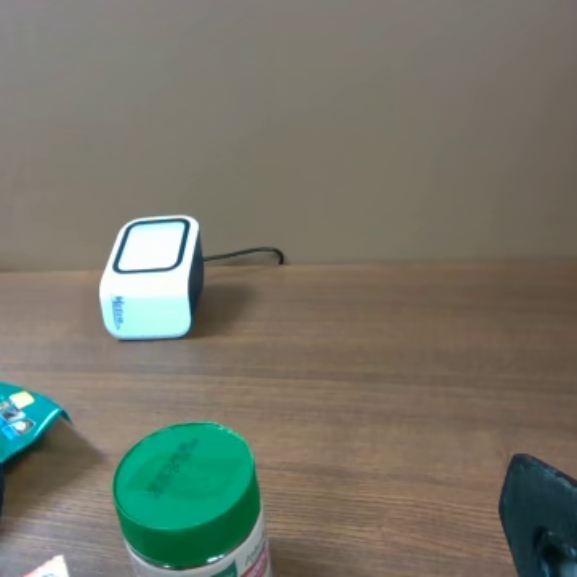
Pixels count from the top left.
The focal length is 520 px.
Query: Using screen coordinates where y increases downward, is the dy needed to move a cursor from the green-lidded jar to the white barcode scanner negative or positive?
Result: Negative.
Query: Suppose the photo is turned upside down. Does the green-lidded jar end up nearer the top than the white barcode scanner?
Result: Yes.
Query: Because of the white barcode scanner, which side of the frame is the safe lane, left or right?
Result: Right.
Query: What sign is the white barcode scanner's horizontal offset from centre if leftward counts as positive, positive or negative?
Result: Positive.
